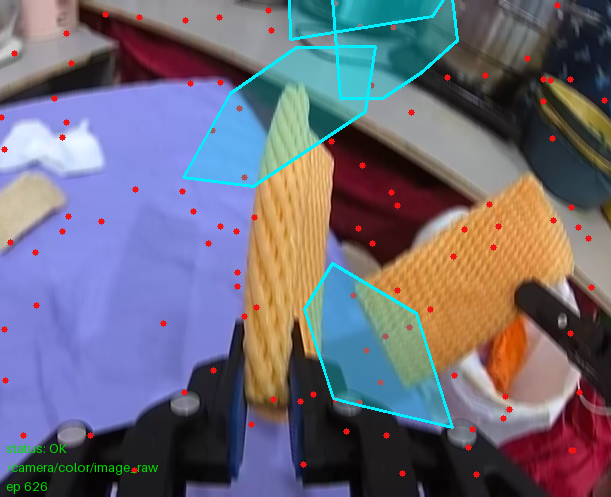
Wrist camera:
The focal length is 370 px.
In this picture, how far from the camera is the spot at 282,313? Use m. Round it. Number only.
0.11
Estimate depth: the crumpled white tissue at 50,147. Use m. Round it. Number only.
0.32
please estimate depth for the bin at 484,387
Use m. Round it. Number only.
0.28
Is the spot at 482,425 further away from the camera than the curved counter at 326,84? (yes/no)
no
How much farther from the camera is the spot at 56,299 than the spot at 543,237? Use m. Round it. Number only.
0.06
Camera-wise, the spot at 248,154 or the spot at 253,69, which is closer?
spot at 248,154
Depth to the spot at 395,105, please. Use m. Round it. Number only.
0.54
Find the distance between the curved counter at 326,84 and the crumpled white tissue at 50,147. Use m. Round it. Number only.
0.39
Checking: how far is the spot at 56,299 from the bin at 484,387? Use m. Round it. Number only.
0.36
